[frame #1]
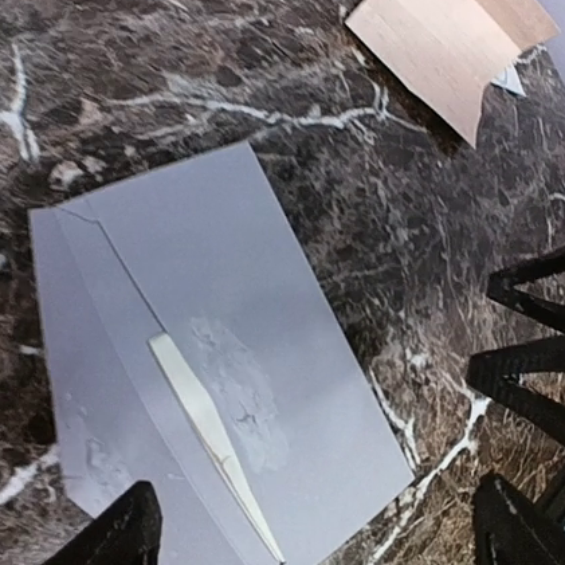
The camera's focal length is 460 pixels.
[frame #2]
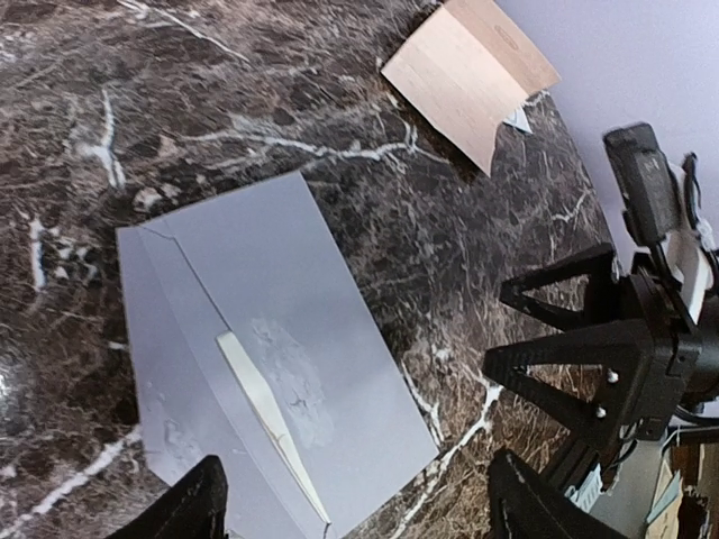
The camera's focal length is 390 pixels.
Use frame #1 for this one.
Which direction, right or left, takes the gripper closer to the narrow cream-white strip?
left
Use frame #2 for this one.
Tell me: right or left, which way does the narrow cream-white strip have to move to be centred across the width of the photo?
right
